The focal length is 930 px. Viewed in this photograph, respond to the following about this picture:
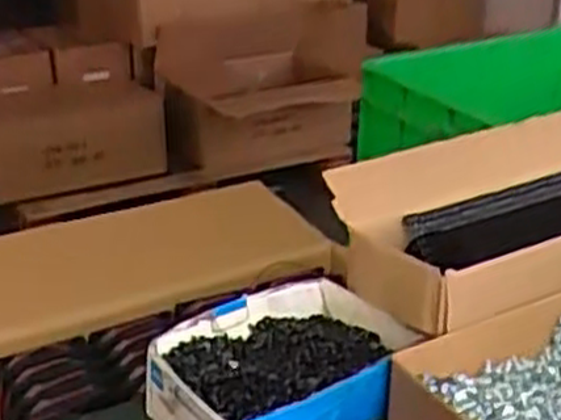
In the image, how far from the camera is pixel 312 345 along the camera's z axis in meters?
0.64

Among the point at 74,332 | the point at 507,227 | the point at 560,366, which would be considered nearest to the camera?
the point at 560,366

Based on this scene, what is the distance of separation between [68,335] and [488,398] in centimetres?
49.3

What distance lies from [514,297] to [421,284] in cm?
7.5

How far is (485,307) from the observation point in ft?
2.01

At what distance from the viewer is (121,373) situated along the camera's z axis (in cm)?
88.1

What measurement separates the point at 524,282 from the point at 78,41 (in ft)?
7.31

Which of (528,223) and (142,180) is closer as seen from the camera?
(528,223)

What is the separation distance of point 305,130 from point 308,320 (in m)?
2.02

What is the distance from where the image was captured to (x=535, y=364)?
2.044 ft

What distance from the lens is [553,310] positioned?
0.64 metres

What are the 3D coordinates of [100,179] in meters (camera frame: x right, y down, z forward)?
(-0.476, -0.082, 2.470)

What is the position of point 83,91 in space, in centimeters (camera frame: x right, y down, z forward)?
(-54.0, -32.6, 256.1)

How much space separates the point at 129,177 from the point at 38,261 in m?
1.42

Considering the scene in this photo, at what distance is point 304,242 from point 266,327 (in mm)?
457

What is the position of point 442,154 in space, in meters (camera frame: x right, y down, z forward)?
(0.125, -0.043, 0.716)

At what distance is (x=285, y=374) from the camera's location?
0.60 metres

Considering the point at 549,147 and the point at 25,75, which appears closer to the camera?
the point at 549,147

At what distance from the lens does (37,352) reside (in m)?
0.91

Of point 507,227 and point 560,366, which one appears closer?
point 560,366

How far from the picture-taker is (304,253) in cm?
111.6

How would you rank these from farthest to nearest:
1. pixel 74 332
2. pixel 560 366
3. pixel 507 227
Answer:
pixel 74 332 → pixel 507 227 → pixel 560 366

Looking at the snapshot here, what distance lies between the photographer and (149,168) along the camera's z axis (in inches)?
95.93
